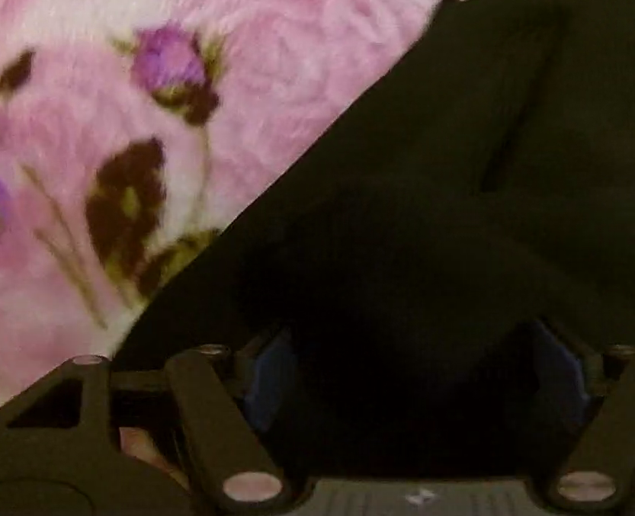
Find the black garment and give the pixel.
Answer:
[584, 173]

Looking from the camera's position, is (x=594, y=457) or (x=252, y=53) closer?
(x=594, y=457)

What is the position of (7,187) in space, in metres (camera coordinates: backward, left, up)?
(-0.211, 0.132, 0.025)

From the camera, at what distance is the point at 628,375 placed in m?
0.08

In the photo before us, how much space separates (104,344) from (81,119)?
0.309 ft

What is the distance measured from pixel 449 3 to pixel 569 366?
0.23 m

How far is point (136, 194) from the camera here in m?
0.22

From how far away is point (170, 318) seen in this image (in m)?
0.20

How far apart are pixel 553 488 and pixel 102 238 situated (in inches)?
7.73

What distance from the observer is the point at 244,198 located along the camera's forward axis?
0.23 m

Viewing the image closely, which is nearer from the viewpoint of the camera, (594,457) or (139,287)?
(594,457)

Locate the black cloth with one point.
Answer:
[622,173]

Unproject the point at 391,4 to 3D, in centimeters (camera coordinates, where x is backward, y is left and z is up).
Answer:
(-26.8, -3.5, 13.0)

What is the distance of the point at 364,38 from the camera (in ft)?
0.85

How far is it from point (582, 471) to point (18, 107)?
245 millimetres

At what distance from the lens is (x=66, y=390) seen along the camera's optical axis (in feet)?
0.30

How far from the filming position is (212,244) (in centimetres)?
21.3

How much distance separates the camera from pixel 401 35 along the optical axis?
265 mm

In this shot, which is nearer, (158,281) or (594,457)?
(594,457)
